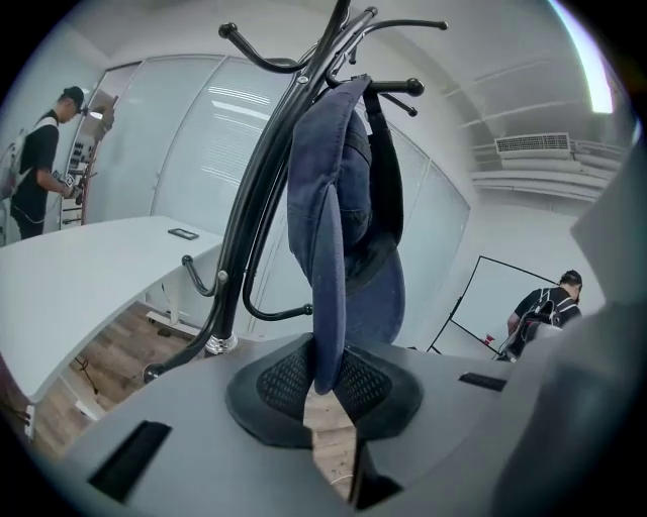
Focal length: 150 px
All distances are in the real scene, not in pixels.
The segment joining point <409, 357> and point <298, 304> has a length of one hundred thirty-four centimetres.
The camera's distance to point <409, 357> comes out to six centimetres.
Point <197, 306> appears at a camera distance of ninety-seven centimetres.
The distance from the camera to point <298, 304> is one hundred thirty-two centimetres.
The estimated depth of point <283, 302> from the camera is one hundred twenty-seven centimetres.
distance from point <220, 174> to point <283, 302> is roughly one hundred twelve centimetres
